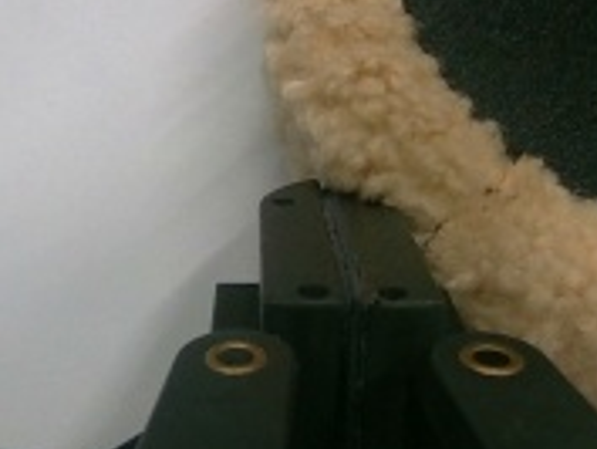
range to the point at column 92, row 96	13 cm.
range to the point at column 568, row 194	9 cm.
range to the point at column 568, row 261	8 cm.
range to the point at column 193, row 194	12 cm.
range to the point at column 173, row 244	12 cm.
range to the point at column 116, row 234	12 cm.
